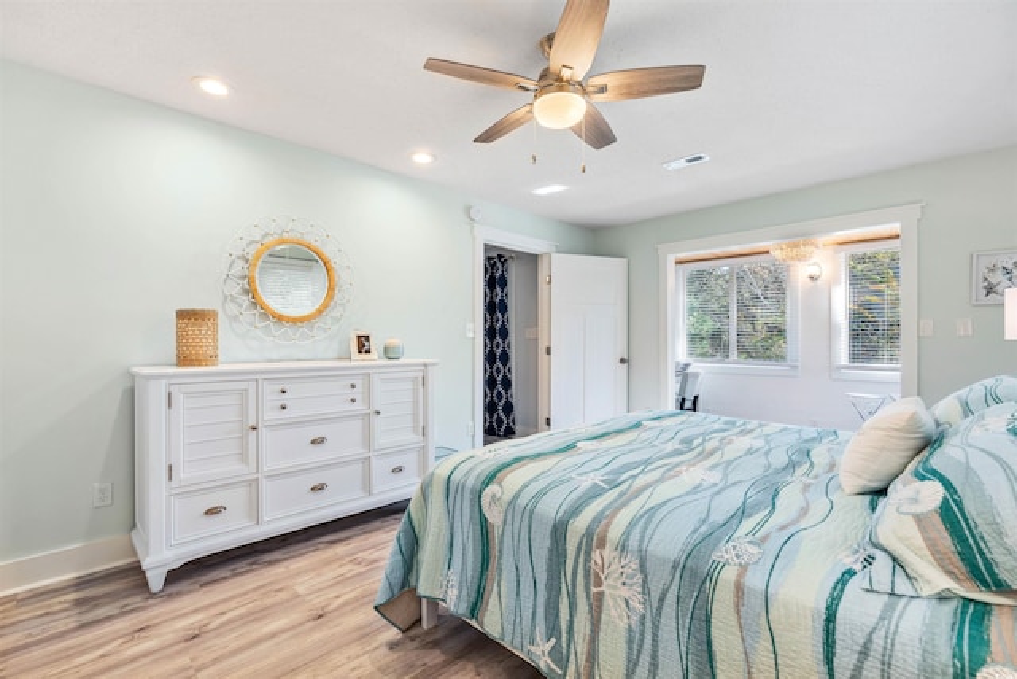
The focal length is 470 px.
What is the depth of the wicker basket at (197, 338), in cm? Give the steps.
Edges: (197, 308), (197, 367)
Physical size: about 29.5 cm
Size in pixels = 367 - 308 = 59 px
Distance from the camera = focal length * physical size / size in pixels = 470 * 29.5 / 59 = 235.0 cm
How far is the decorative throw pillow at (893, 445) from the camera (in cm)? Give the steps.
Edges: (924, 403), (841, 489)
Physical size: about 35.0 cm
Size in pixels = sqrt((924 - 841)^2 + (489 - 403)^2) = 120 px
Distance from the camera = focal length * physical size / size in pixels = 470 * 35.0 / 120 = 137.1 cm
